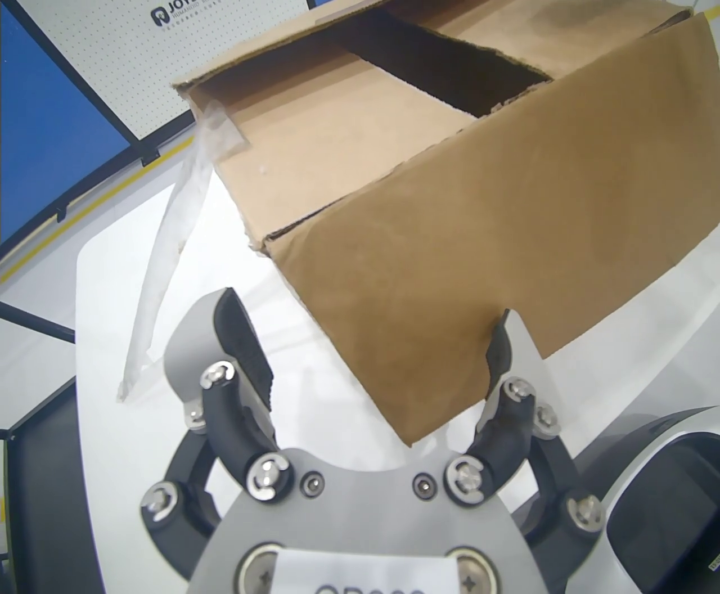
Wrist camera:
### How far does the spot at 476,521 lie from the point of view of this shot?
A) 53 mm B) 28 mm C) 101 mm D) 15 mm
A

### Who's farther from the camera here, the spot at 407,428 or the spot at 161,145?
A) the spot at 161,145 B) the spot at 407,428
A

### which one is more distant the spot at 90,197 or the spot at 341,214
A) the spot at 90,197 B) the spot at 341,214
A

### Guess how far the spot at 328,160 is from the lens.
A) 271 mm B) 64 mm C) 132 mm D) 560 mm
C

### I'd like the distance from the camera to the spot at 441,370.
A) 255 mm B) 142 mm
B

